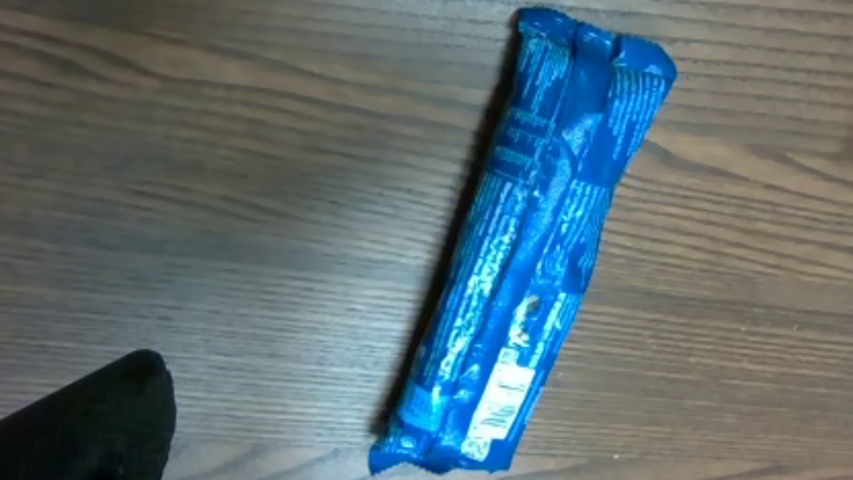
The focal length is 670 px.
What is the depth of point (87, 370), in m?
0.25
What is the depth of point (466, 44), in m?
0.24
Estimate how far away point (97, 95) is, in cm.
22.2
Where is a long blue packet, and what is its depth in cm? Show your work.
Location: (532, 267)
Endpoints: (450, 471), (600, 28)
Apparent size = sqrt((600 - 450)^2 + (471 - 28)^2) = 468 px
Physical size: about 18.8 cm
Distance = focal length * physical size / apparent size = 670 * 18.8 / 468 = 26.9 cm
